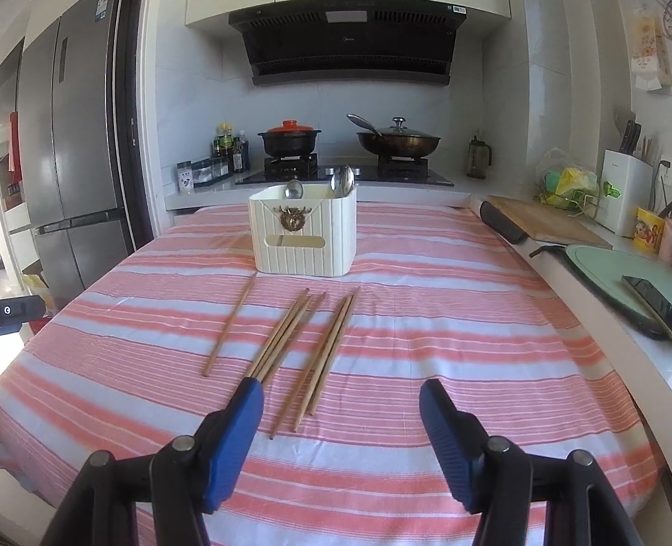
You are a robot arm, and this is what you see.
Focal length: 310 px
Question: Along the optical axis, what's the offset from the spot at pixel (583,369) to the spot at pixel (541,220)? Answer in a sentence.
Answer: It's 29.6 cm farther away.

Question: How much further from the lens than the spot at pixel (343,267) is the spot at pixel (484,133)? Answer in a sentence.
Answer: That's about 73.1 cm.

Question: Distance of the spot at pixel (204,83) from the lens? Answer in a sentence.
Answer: The spot at pixel (204,83) sits about 109.9 cm away.

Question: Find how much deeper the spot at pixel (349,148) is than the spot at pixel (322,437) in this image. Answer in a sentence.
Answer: The spot at pixel (349,148) sits 115.9 cm further back.

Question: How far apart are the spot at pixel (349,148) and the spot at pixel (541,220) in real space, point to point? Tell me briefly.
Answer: ~102.4 cm

